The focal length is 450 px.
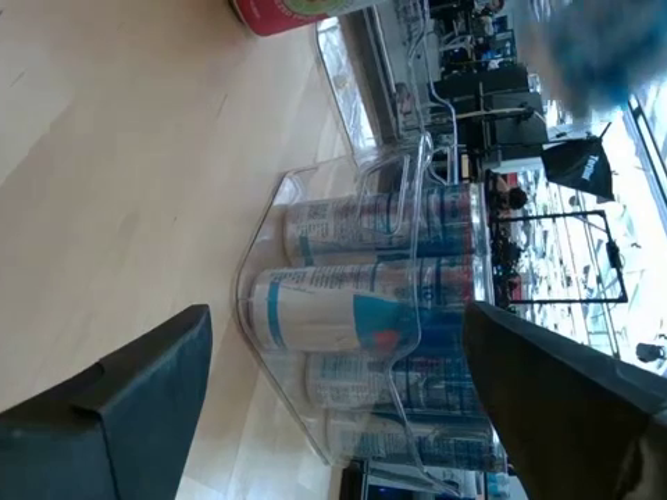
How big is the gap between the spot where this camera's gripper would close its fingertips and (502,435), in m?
0.042

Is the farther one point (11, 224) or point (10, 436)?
point (11, 224)

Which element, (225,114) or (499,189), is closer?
(225,114)

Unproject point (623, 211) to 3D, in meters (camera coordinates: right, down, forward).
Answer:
(2.332, -0.311, 3.840)

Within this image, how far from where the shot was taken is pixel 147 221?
0.666 ft

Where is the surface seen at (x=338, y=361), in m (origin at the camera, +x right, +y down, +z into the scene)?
(0.002, 0.070, 0.286)

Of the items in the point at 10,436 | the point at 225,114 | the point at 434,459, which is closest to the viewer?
the point at 10,436

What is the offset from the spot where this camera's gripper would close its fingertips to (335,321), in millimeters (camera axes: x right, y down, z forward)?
(0, 22, 143)

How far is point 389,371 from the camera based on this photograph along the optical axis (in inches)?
10.61

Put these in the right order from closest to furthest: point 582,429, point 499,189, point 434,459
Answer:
point 582,429
point 434,459
point 499,189

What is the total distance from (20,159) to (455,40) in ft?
15.431

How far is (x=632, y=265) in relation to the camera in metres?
3.769

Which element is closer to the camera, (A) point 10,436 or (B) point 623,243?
(A) point 10,436

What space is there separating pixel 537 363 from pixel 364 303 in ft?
0.545

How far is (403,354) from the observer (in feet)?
0.828

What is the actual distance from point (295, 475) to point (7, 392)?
0.241m

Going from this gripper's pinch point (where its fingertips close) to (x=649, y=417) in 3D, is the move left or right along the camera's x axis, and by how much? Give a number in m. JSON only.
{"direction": "right", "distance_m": 0.040}

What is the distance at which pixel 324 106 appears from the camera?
45.6 cm

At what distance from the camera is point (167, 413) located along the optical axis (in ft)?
0.245

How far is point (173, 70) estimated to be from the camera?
227mm

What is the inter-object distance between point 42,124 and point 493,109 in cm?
387.4

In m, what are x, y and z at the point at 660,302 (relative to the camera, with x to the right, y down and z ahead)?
(2.513, 0.401, 3.692)

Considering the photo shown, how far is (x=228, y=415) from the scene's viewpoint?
0.255 m

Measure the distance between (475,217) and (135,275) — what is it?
19.9 centimetres

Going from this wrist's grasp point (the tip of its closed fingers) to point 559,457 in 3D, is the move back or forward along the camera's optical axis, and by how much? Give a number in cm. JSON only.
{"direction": "back", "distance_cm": 3.1}

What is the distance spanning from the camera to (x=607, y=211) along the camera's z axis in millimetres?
3863

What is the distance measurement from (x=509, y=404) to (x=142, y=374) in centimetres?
6.9
